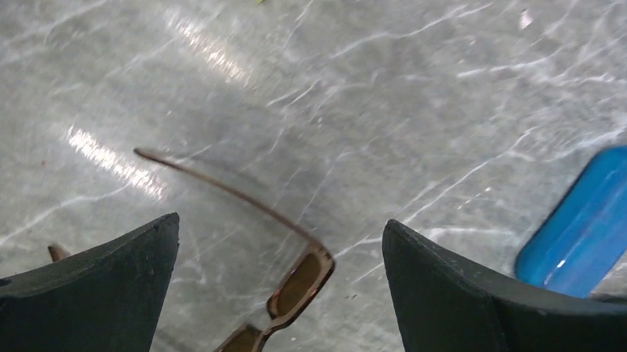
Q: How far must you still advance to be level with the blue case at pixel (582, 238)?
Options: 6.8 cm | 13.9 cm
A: 6.8 cm
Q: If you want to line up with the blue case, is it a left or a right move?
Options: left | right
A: right
